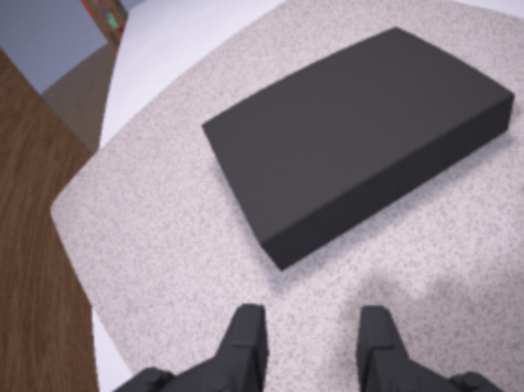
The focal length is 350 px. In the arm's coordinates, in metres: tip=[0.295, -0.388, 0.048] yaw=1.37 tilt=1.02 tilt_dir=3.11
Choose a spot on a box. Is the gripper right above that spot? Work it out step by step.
Box: pixel (351, 138)
Spot straight below the gripper: (338, 356)
Gap right in the picture ≈ 0.013 m
Gap up in the picture ≈ 0.087 m
Picture right, in the arm's axes = (cos(yaw), sin(yaw)) = (cos(1.37), sin(1.37)) = (0.199, 0.980)
Picture up, in the arm's axes = (-sin(yaw), cos(yaw)) = (-0.980, 0.199)
Move = gap right * picture right + gap up * picture up = 0.013 * (0.199, 0.980) + 0.087 * (-0.980, 0.199) = (-0.083, 0.030) m
Goal = tip + move = (0.295, -0.388) + (-0.083, 0.030) = (0.212, -0.358) m
Length of the move = sqrt((-0.083)^2 + 0.030^2) = 0.088 m
Lined up (within 0.02 m)? 0.088 >= 0.02, so no
